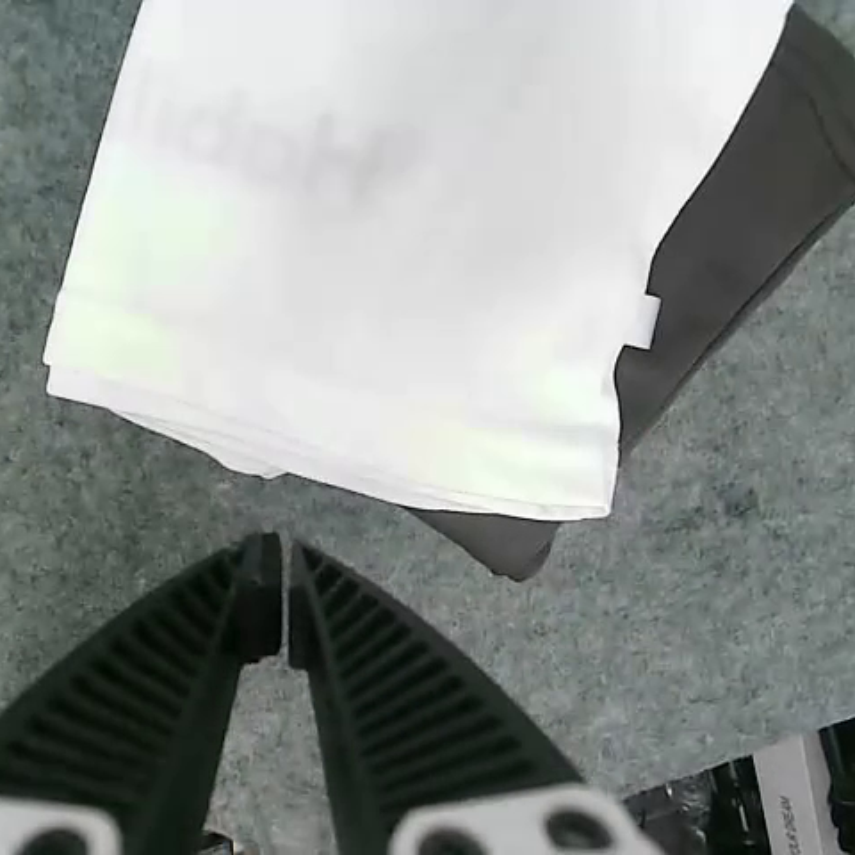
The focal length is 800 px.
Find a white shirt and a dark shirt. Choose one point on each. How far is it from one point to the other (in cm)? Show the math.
White shirt: pixel (412, 234), depth ≈ 19.9 cm
Dark shirt: pixel (750, 234), depth ≈ 21.2 cm
Gap in the image plane ≈ 9.0 cm
Depth gap = 21.2 − 19.9 = 1.3 cm
Straight-line distance = √(gap in the image plane² + depth gap²) = √(9.0² + 1.3²) = 9.1 cm
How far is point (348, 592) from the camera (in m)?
0.118
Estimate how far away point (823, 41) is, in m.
0.210
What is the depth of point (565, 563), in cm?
29.1
